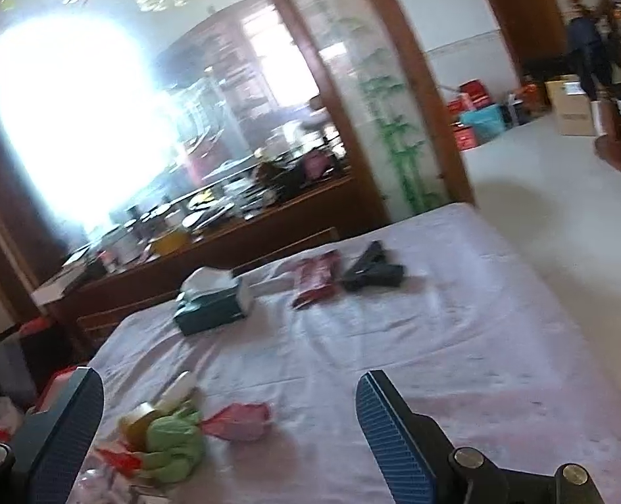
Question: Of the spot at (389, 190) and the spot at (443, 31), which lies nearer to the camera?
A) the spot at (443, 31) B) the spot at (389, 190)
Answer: B

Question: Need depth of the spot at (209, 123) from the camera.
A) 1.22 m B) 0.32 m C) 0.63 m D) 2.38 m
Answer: D

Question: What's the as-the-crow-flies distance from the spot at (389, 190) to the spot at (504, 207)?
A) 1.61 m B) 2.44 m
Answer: A

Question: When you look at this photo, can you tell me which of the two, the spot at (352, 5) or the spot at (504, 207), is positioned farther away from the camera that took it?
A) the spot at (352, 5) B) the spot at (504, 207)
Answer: B

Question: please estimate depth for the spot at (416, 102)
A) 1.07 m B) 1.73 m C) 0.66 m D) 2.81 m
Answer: A

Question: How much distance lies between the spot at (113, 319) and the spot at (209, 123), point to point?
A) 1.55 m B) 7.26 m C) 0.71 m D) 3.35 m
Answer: A

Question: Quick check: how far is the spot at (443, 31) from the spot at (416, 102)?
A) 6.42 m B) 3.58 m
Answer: B

